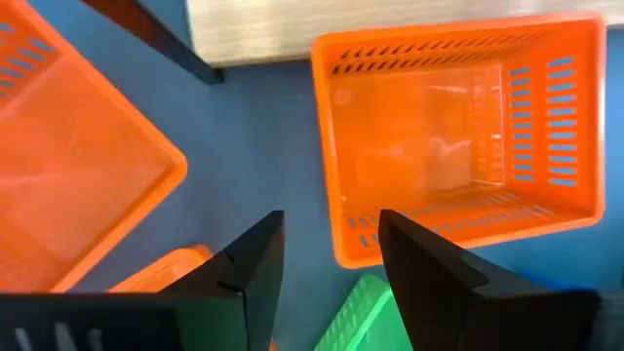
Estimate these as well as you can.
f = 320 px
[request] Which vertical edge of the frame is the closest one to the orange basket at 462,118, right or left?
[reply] right
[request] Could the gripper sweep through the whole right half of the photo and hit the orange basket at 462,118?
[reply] yes
